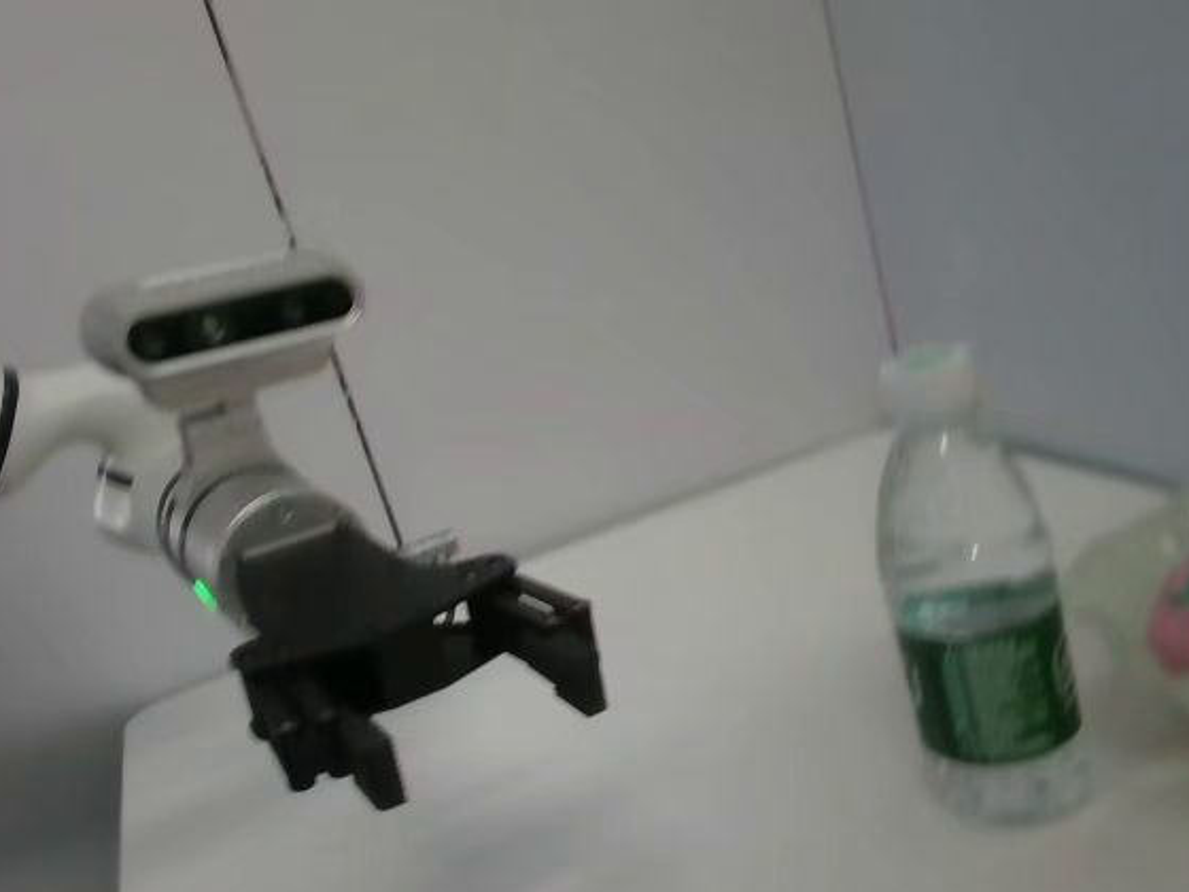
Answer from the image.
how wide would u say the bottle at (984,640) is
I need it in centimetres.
5.9 cm.

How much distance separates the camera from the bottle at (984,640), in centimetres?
45.1 cm.

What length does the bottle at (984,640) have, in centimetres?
17.8 cm.

